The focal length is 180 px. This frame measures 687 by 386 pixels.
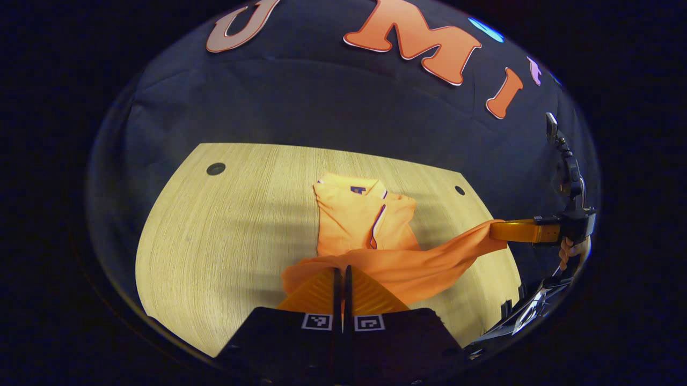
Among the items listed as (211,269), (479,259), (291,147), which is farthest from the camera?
(291,147)

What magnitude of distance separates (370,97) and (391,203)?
342 mm

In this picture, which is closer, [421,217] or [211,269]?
[211,269]

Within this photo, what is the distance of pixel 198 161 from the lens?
1.271 ft

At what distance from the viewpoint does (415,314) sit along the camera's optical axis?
6.0cm

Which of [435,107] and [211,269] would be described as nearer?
[211,269]

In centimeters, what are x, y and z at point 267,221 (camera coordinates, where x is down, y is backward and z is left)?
(5.7, -31.9, 15.4)

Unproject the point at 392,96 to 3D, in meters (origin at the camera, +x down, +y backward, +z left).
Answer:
(-0.330, -0.405, -0.142)

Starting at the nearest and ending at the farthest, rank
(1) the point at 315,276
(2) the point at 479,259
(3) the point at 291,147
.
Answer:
(1) the point at 315,276
(2) the point at 479,259
(3) the point at 291,147

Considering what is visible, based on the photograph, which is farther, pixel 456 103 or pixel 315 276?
pixel 456 103

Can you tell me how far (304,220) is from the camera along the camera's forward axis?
0.34 metres

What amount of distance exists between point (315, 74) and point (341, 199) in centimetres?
37.6

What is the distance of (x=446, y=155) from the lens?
607 millimetres

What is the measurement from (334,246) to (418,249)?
0.19 metres

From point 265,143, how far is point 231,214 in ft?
1.07

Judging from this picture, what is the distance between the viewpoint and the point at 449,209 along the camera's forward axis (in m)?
0.47

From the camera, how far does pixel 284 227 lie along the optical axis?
0.32m

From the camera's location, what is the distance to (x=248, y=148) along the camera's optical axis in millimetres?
480

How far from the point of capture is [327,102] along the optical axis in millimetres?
411

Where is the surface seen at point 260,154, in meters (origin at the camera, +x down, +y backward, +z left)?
(-0.150, -0.472, 0.256)

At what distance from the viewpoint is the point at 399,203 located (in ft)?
1.41

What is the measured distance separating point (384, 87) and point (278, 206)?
0.45m

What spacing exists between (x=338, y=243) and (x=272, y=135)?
0.43 meters
